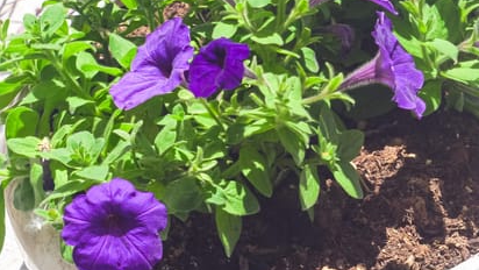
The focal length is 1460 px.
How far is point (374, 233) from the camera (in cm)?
99.3
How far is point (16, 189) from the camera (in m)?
0.966
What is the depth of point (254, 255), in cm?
98.8
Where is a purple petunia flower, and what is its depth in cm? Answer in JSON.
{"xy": [115, 229], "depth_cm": 87.1}
